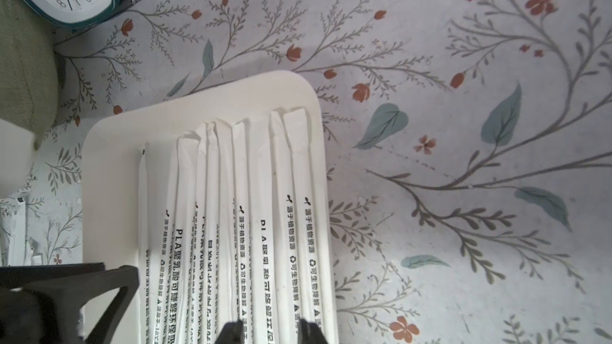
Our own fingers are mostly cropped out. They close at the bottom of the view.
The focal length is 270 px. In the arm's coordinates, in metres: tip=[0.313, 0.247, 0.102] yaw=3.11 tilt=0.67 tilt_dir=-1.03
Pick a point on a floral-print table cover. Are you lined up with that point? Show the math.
Floral-print table cover: at (469, 61)
Going straight down, the gripper lands at: (322, 284)
Offset right in the picture ≈ 0.085 m
Offset up in the picture ≈ 0.125 m
Picture right, in the arm's axes = (cos(yaw), sin(yaw)) = (cos(3.11), sin(3.11)) = (-1.000, 0.032)
Picture up, in the arm's axes = (-sin(yaw), cos(yaw)) = (-0.032, -1.000)
Move = offset right × picture right + offset up × picture up = 0.085 × (-1.000, 0.032) + 0.125 × (-0.032, -1.000) = (-0.089, -0.122) m
New position = tip + move = (0.313, 0.247) + (-0.089, -0.122) = (0.224, 0.125) m
Distance to move = √((-0.089)² + (-0.122)²) = 0.151 m
Lined up (within 0.02 m)? 0.151 ≥ 0.02, so no
